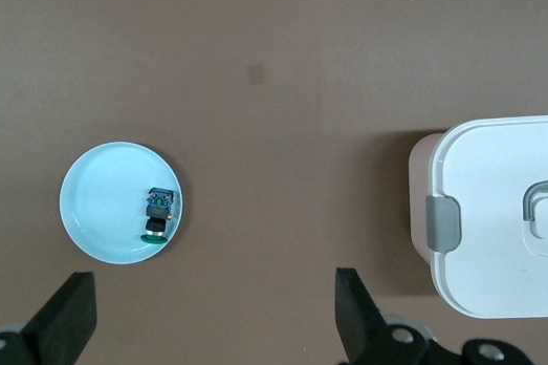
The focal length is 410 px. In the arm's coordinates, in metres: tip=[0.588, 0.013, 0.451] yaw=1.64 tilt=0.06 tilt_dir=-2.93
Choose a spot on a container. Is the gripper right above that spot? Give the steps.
Container: pixel (502, 213)
Going straight down, the gripper lands at: (239, 154)
Gap right in the picture ≈ 0.306 m
Gap up in the picture ≈ -0.058 m
Picture right, in the arm's axes = (cos(yaw), sin(yaw)) = (cos(1.64), sin(1.64)) = (-0.069, 0.998)
Picture up, in the arm's axes = (-sin(yaw), cos(yaw)) = (-0.998, -0.069)
Move = gap right × picture right + gap up × picture up = 0.306 × (-0.069, 0.998) + (-0.058) × (-0.998, -0.069) = (0.037, 0.309) m
New position = tip + move = (0.588, 0.013) + (0.037, 0.309) = (0.625, 0.322) m
Length of the move = √(0.037² + 0.309²) = 0.311 m
Lined up (within 0.02 m)? 0.311 ≥ 0.02, so no
